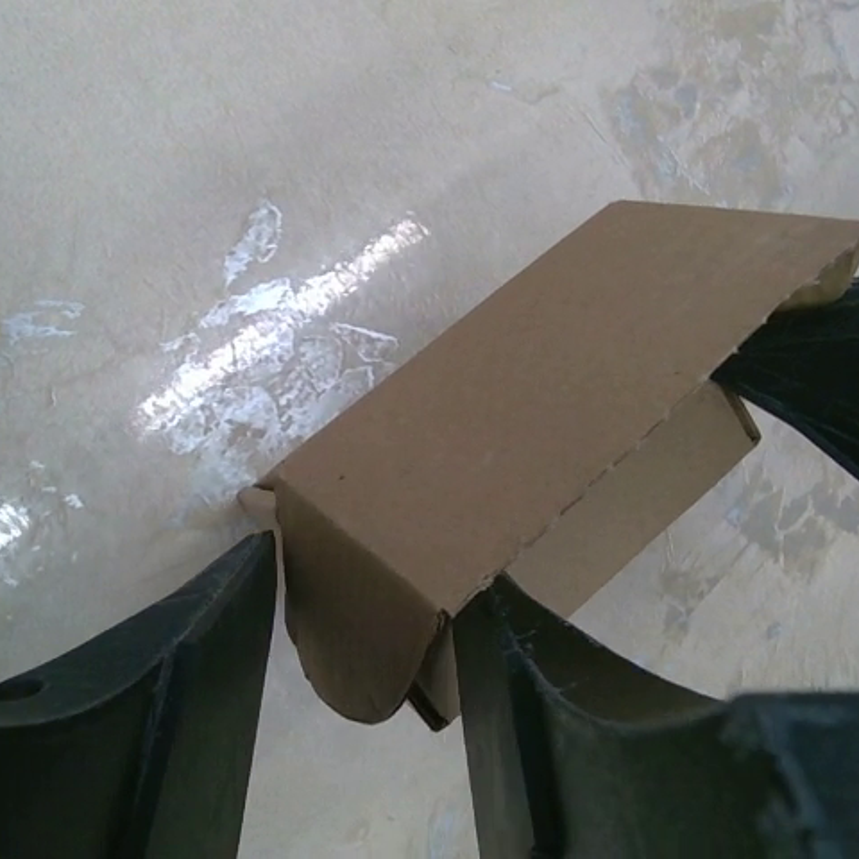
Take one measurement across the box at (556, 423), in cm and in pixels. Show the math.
Physical size ≈ 14.1 cm
Opposite edges: (299, 650), (793, 215)
Apparent size = sqrt((793 - 299)^2 + (650 - 215)^2) = 658 px
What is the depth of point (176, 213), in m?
0.23
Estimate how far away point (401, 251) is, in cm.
25.7
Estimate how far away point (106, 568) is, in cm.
22.3
